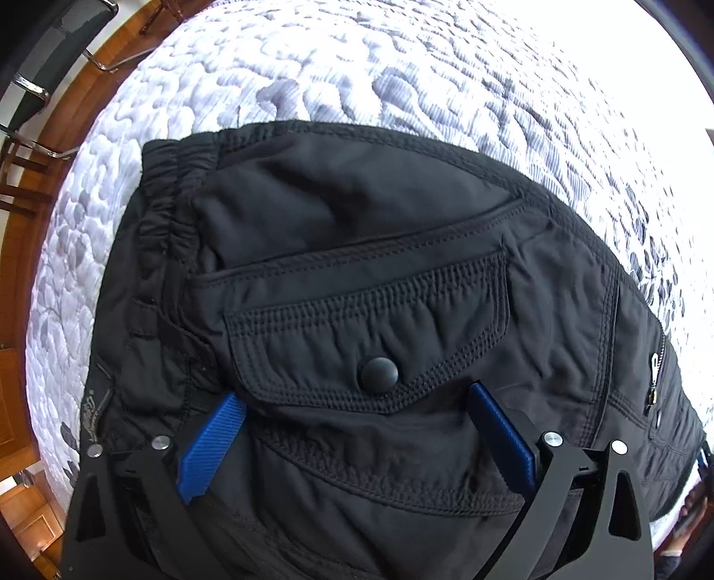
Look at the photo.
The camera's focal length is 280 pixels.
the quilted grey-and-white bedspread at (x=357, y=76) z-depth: 14 cm
